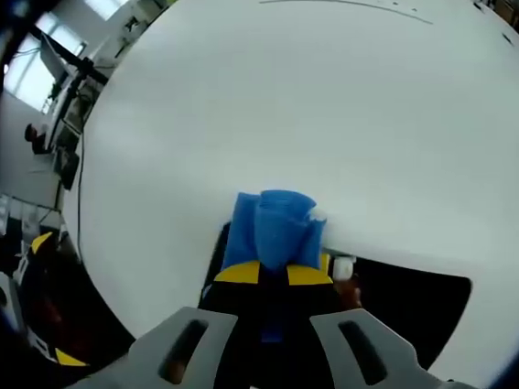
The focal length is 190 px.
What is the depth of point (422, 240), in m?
0.103
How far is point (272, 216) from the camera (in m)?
0.103
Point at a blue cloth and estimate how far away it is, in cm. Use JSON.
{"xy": [274, 232], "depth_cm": 10.2}
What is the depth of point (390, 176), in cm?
12.4
